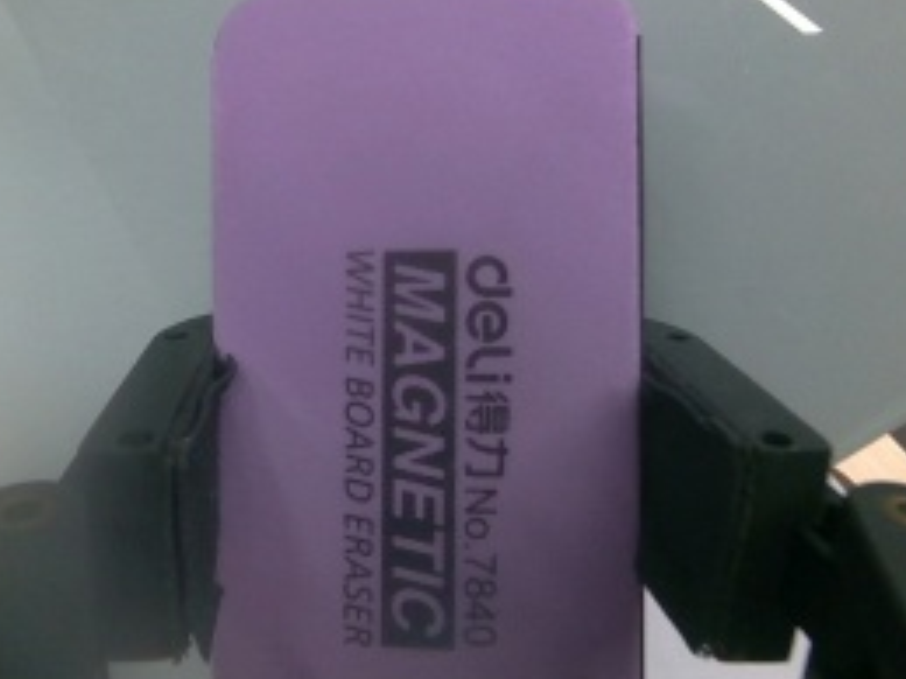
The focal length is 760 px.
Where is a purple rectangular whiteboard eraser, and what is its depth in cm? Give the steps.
Pixel: (428, 621)
Opposite edges: (236, 358), (638, 358)
Apparent size = 638 − 236 = 402 px
Physical size ≈ 4.6 cm
Distance = focal length × physical size / apparent size = 760 × 4.6 / 402 = 8.7 cm
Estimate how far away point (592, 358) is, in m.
0.084
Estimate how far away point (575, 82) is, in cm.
8.5
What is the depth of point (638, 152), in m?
0.085
